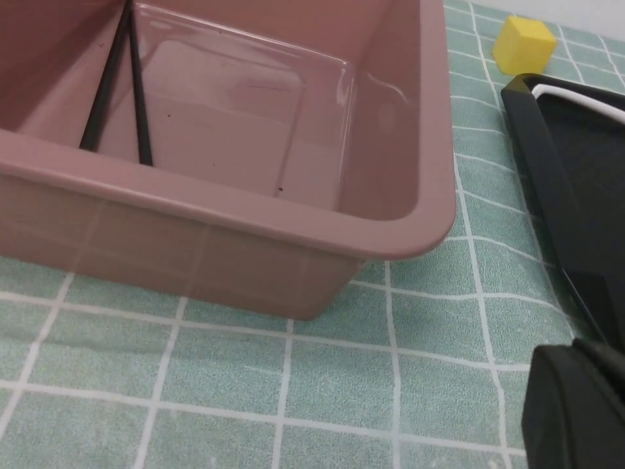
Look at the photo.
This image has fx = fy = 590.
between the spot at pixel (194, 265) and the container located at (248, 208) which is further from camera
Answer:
the spot at pixel (194, 265)
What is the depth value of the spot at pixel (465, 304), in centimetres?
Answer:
29.3 cm
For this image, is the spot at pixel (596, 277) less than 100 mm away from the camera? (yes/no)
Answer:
no
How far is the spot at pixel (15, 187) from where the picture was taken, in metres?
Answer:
0.202 m
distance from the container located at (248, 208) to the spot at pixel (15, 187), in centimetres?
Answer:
8.2 cm
